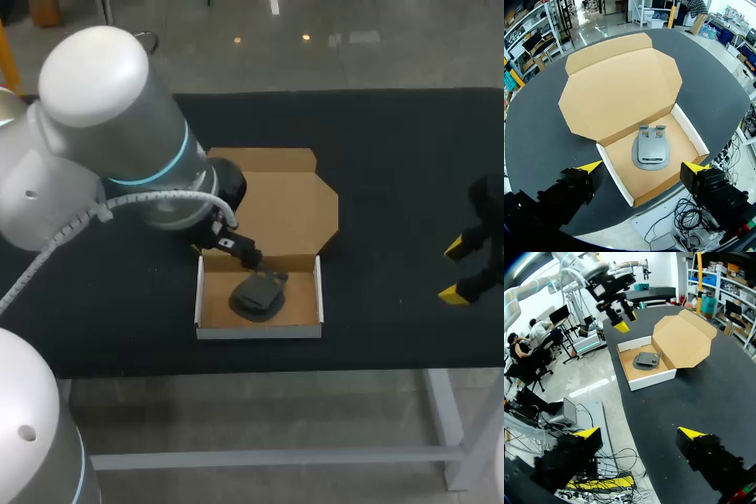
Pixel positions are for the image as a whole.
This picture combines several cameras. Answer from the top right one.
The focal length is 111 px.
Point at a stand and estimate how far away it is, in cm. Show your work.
Pixel: (651, 150)
Opposite edges: (650, 127), (650, 170)
Span in the image = 170 - 127 = 43 px
Physical span ≈ 9.3 cm
Depth = focal length × physical span / span in the image = 111 × 9.3 / 43 = 24.0 cm
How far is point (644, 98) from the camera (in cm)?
22.8
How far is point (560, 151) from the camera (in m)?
0.223
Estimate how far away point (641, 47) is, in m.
0.207
